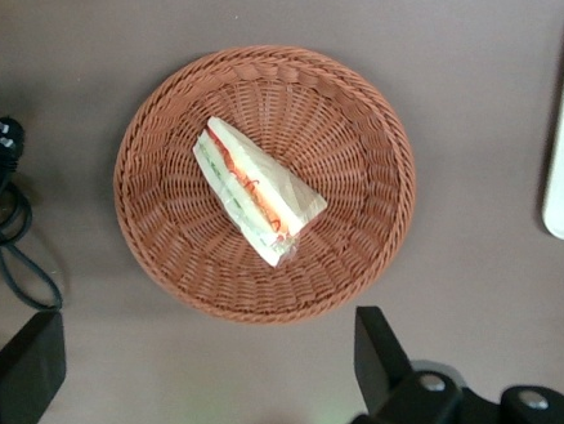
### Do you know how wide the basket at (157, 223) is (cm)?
29.2 cm.

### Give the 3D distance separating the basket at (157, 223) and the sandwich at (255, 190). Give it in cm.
14.0 cm.

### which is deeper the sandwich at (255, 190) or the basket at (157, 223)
The basket.

